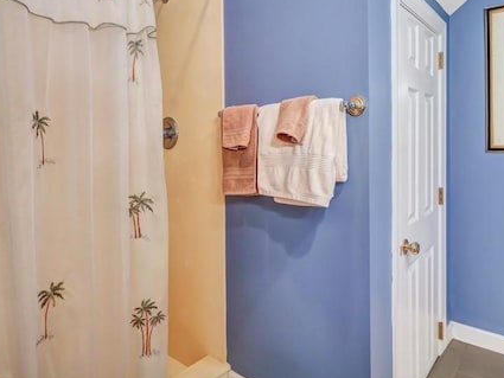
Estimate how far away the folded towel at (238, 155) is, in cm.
141.4
